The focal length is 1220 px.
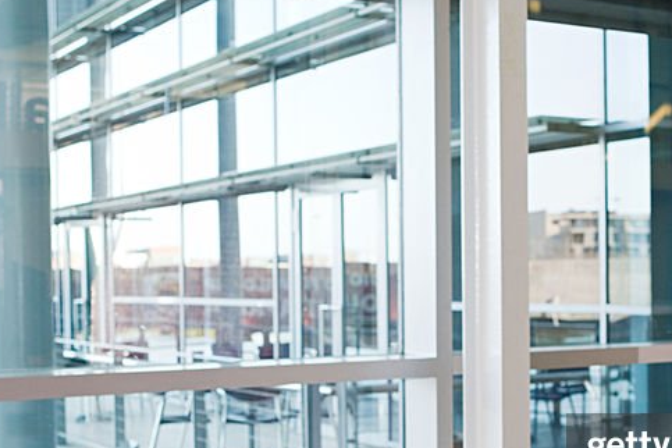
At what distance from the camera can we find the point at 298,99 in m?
2.71

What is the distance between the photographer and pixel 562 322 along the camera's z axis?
296cm

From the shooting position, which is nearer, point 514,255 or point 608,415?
point 514,255

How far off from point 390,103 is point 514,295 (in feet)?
1.83

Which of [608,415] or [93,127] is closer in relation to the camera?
[93,127]

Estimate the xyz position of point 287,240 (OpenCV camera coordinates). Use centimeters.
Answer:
(-11, 4, 269)

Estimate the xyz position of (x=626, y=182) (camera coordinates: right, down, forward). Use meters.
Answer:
(0.75, -0.11, 3.09)

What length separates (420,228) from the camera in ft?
8.83

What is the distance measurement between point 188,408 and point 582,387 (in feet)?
3.25

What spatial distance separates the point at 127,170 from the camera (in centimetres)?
254

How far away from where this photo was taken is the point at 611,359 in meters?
2.95

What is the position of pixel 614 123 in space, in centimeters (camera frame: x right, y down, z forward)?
(71, -26, 307)

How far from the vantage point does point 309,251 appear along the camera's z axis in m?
2.71

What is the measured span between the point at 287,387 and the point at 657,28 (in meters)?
1.38

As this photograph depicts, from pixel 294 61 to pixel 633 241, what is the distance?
1.02 m

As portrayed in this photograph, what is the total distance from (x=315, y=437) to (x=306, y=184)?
562 millimetres

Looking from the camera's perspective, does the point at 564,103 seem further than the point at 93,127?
Yes

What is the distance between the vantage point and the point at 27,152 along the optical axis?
2.48 meters

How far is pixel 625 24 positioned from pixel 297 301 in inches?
45.4

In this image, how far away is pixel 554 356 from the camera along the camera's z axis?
111 inches

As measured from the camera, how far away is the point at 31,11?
97.9 inches
